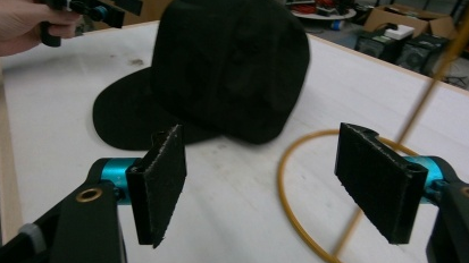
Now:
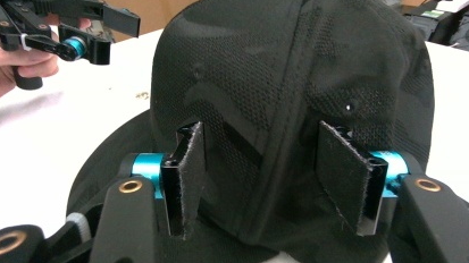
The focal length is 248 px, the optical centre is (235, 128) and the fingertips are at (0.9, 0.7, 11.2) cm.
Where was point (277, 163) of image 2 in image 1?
[217, 69]
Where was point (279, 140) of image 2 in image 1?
[219, 58]
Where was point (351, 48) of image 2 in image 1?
[257, 20]
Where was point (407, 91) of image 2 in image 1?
[287, 47]
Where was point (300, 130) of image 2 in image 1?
[230, 54]
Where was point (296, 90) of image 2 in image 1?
[228, 34]
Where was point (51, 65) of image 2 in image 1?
[72, 29]
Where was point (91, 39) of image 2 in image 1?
[112, 8]
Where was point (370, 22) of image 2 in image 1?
[267, 10]
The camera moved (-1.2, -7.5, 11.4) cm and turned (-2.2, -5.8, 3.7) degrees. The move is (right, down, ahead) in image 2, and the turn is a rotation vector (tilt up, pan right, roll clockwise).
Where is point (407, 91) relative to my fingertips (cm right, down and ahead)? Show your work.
In image 1: (287, 47)
Lens distortion: small
With the camera's turn undone = (287, 47) rotated by (2.2, 5.8, -3.7) degrees = (309, 30)
Disparity in x = 309 - 407 = -98 px
Pixels from centre = 309 - 235 = 74 px
Depth = (focal length × move right - pixels from centre × move ahead) / disparity = (248 × (-1.2) - 74 × 11.4) / (-98) = (-297.6 - 843.6) / (-98) = -1141.2 / (-98) = 11.6 cm
Right of the camera = (x - centre x) × depth / focal length = (407 - 235) × 11.6 / 248 = 8.0 cm
Down from the camera = (y - centre y) × depth / focal length = (91 - 128) × 11.6 / 248 = -1.7 cm
Offset = (right, down, depth) - fingertips = (8.0, -1.7, 11.6) - (0.9, 0.7, 11.2) = (7.1, -2.4, 0.4) cm
Is that point where the fingertips would close? no
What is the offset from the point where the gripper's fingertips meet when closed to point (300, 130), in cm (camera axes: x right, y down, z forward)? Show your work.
In image 1: (230, 54)
Lens distortion: small
With the camera's turn undone = (230, 54) rotated by (2.2, 5.8, -3.7) degrees = (250, 43)
Disparity in y = 43 - 130 = -87 px
Pixels from centre = 43 - 128 = -85 px
Depth = (focal length × move down - pixels from centre × move ahead) / disparity = (248 × (-7.5) - (-85) × 11.4) / (-87) = (-1860 - (-969)) / (-87) = -891 / (-87) = 10.2 cm
Right of the camera = (x - centre x) × depth / focal length = (300 - 235) × 10.2 / 248 = 2.7 cm
Down from the camera = (y - centre y) × depth / focal length = (130 - 128) × 10.2 / 248 = 0.1 cm
Offset = (right, down, depth) - fingertips = (2.7, 0.1, 10.2) - (0.9, 0.7, 11.2) = (1.8, -0.6, -1.0) cm
Is that point where the fingertips would close? yes
